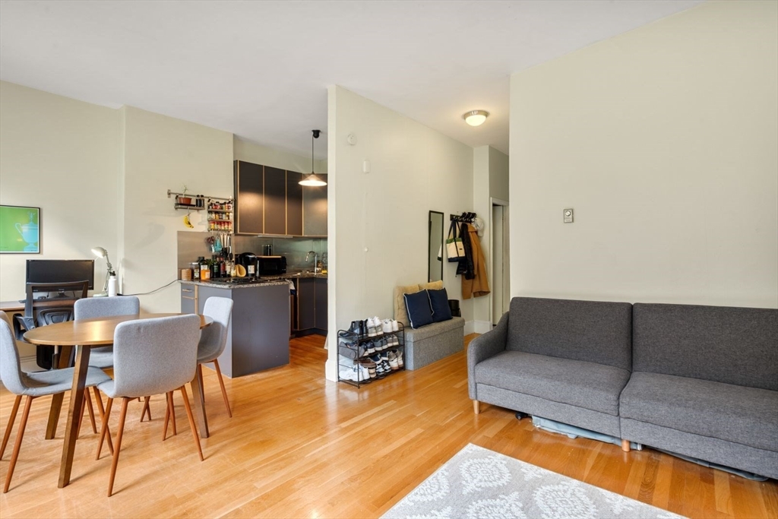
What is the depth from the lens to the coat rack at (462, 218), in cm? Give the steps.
Edges: (450, 217), (476, 217)
True size across the view ~ 38.6 cm
Size in pixels = 476 - 450 = 26 px
Focal length ~ 370 px
Depth = focal length * true size / size in pixels = 370 * 38.6 / 26 = 549.3 cm
